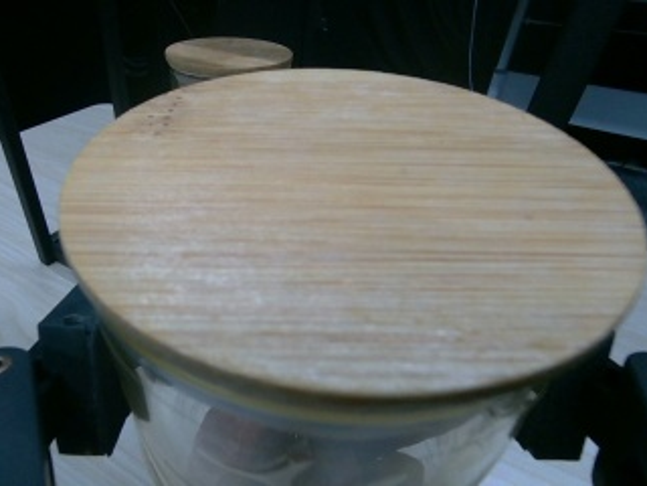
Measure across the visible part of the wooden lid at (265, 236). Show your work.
True size ≈ 8.0 cm
Edges: (60, 232), (645, 246)
Size in the image = sqrt((645 - 60)^2 + (246 - 232)^2) = 585 px
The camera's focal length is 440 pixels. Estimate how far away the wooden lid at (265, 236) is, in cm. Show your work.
Depth = focal length * true size / size in the image = 440 * 8.0 / 585 = 6.0 cm
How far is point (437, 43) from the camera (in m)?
1.904
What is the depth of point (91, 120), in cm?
59.6
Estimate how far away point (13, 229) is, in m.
0.391
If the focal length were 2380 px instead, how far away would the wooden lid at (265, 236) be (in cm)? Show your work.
Depth = focal length * true size / size in the image = 2380 * 8.0 / 585 = 32.5 cm
